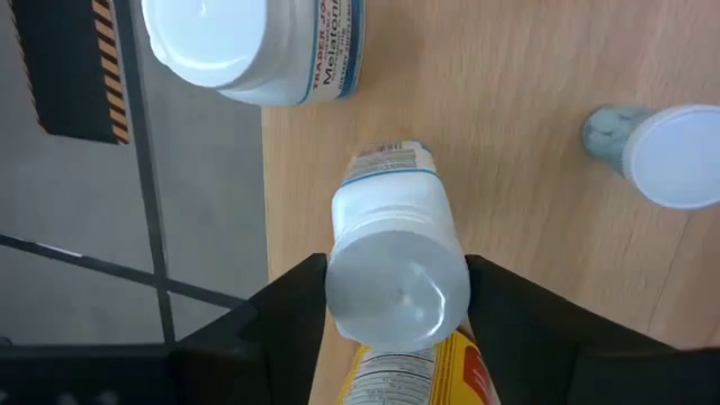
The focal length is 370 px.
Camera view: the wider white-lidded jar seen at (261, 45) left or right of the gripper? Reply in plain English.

From the hand's current position, the wider white-lidded jar seen at (261, 45) is to the left.

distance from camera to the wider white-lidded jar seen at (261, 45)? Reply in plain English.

The depth of the wider white-lidded jar seen at (261, 45) is 9.2 centimetres.

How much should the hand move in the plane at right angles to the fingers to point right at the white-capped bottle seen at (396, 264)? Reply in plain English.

To line the gripper up with the white-capped bottle seen at (396, 264), it should move 0.2 centimetres to the left and 1.0 centimetres up.

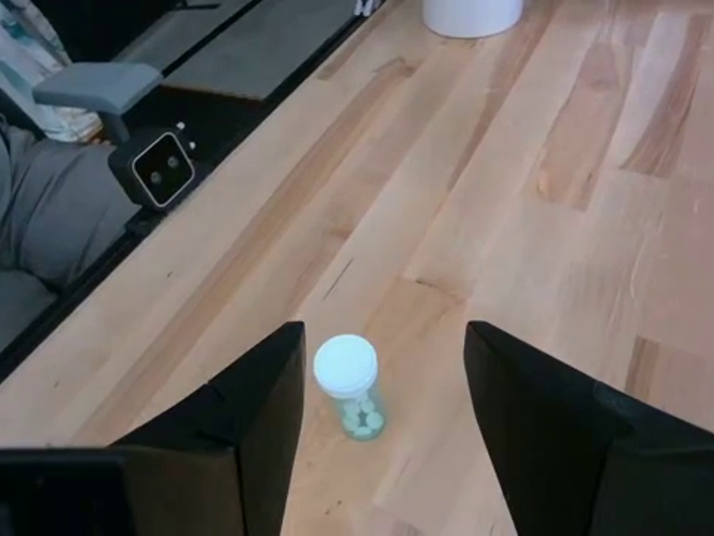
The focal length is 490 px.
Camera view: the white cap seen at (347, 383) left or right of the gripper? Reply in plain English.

From the hand's current position, the white cap seen at (347, 383) is to the left.

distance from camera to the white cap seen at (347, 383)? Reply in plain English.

The depth of the white cap seen at (347, 383) is 19.5 centimetres.

